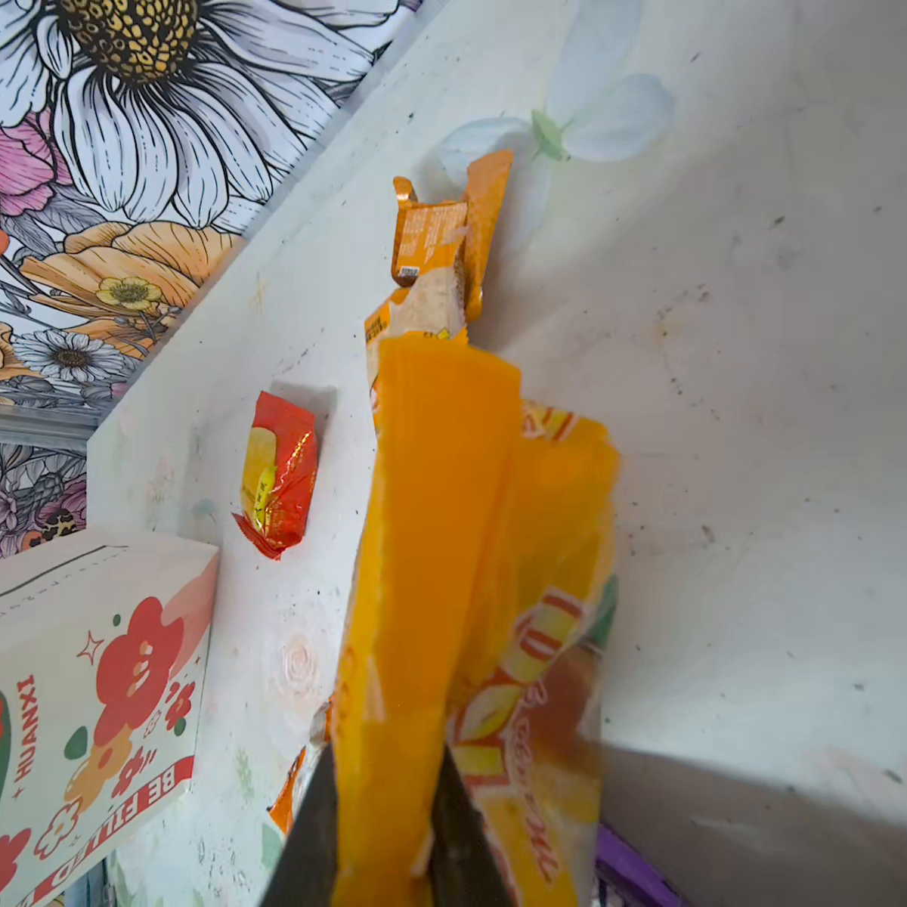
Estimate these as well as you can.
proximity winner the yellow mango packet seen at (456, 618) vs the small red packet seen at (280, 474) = yellow mango packet
